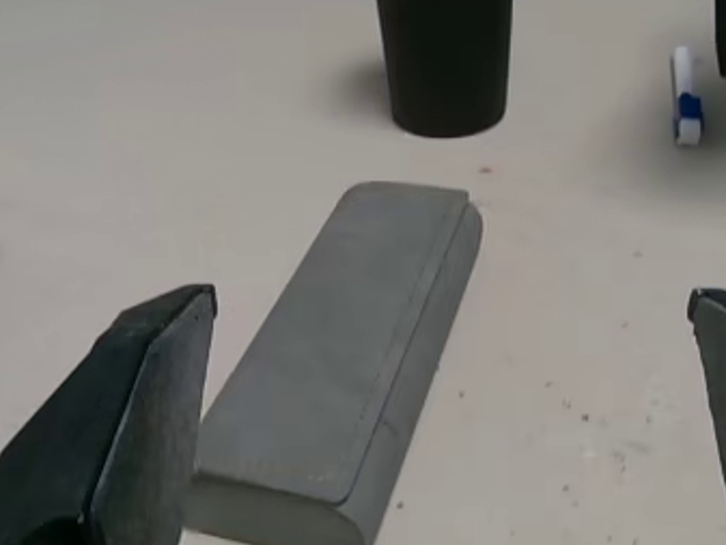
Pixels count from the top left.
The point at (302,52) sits 52.1 cm from the camera.
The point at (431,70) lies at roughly 39.1 cm from the camera.
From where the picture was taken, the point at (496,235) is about 34.3 cm away.
